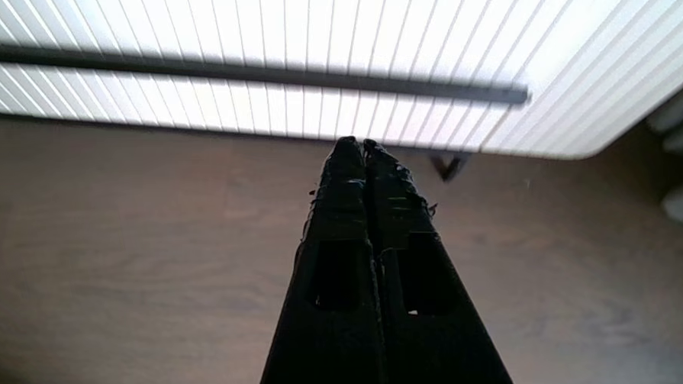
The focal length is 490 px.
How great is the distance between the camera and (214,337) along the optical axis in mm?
661

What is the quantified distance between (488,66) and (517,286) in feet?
1.225

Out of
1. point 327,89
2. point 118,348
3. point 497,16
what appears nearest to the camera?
point 497,16

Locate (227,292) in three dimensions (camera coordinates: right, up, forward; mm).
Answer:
(-162, -140, 685)

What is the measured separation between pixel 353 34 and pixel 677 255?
0.639 m

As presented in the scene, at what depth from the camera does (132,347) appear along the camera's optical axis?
64.6 centimetres

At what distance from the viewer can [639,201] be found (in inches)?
31.24

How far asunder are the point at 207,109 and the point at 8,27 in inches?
8.65

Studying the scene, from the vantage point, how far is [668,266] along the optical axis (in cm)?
76.1

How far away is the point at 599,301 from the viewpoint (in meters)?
0.729

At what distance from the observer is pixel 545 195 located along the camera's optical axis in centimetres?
78.1

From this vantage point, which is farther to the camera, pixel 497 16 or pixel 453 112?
pixel 453 112

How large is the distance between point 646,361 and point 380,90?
551 millimetres

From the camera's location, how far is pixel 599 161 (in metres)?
0.811

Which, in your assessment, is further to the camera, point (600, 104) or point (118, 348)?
point (118, 348)

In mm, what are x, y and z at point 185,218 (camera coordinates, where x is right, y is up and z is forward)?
(-233, -39, 716)

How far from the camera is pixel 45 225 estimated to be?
2.273ft

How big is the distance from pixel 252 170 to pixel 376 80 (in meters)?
0.314

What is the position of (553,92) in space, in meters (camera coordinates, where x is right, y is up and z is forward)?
(0.220, 0.104, 0.519)

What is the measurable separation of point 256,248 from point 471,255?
0.317 metres

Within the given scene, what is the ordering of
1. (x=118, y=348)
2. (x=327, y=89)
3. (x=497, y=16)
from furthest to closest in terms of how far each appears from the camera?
1. (x=118, y=348)
2. (x=327, y=89)
3. (x=497, y=16)

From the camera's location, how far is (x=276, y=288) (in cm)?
69.7

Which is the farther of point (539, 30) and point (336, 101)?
point (336, 101)
